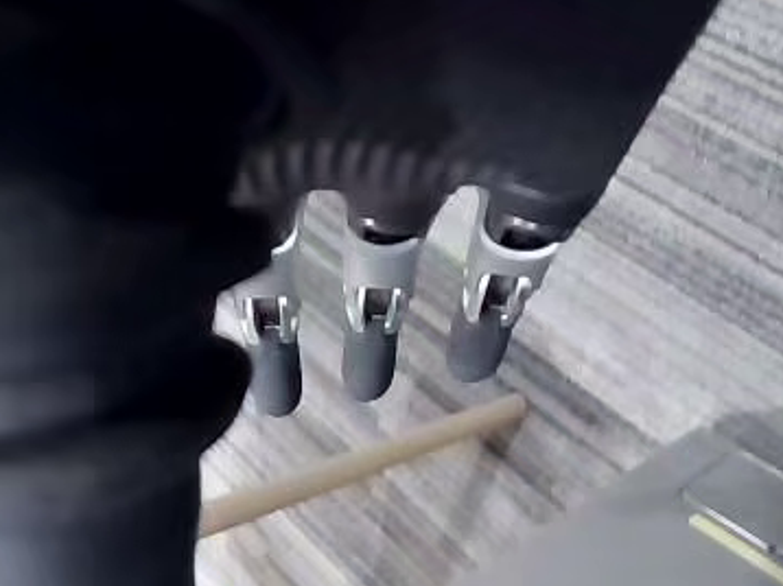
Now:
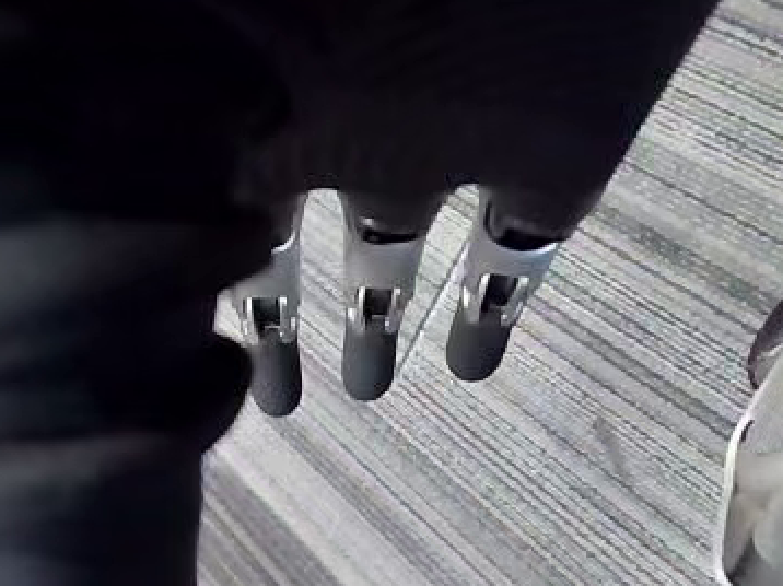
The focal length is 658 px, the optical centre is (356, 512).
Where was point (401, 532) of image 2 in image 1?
hidden
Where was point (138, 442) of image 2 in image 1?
on the gripper
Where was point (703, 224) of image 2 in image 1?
out of view
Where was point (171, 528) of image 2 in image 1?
on the gripper
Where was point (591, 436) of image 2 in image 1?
out of view
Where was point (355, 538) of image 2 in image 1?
hidden
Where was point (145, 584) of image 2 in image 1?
on the gripper
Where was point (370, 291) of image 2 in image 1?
on the gripper
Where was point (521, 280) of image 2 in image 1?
on the gripper
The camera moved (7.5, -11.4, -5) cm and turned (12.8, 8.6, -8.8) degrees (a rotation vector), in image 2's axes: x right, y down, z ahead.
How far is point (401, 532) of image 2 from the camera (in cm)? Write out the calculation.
Same point in image 1: hidden, so can't triangulate
Depth: about 64.3 cm
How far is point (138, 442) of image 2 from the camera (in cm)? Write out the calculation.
Same point in image 1: it moves with the camera, so can't triangulate
Depth: about 5.4 cm
